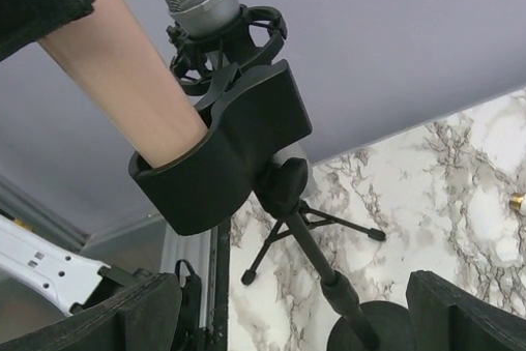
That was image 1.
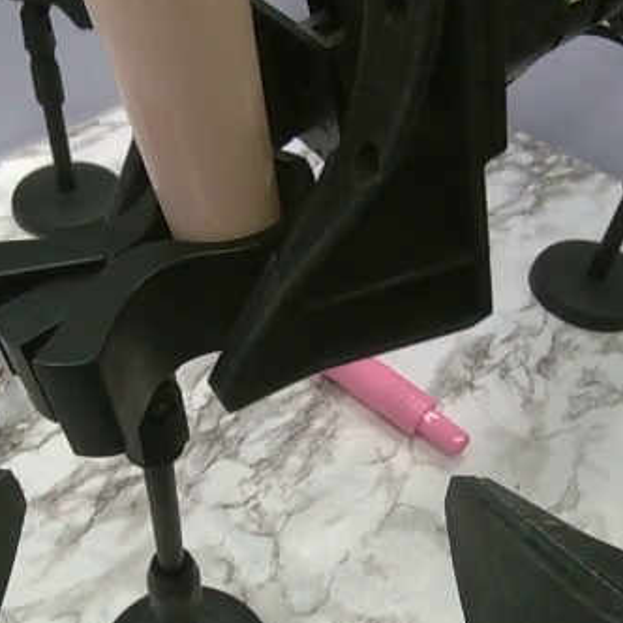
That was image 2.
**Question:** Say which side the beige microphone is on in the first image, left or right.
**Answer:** Left.

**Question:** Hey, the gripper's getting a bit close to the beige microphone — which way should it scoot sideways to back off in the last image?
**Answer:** Right.

